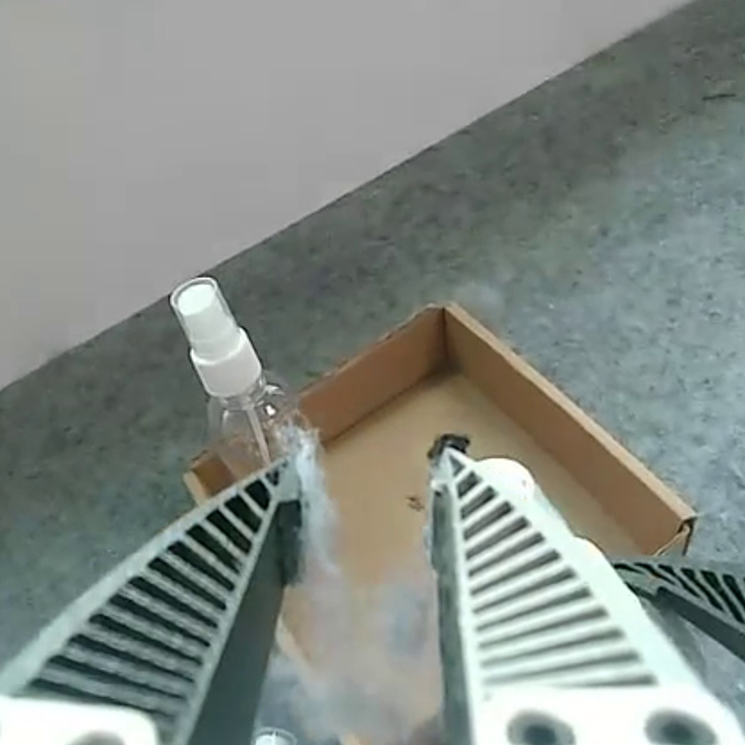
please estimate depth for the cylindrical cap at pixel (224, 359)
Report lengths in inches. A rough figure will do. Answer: 11 inches
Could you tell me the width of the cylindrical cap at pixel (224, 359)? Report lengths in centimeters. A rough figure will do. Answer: 2 centimeters
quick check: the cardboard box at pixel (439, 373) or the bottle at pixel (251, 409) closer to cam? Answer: the bottle
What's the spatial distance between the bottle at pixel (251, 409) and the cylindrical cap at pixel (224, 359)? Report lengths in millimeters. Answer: 34 millimeters
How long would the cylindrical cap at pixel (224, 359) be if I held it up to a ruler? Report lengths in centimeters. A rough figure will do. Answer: 5 centimeters
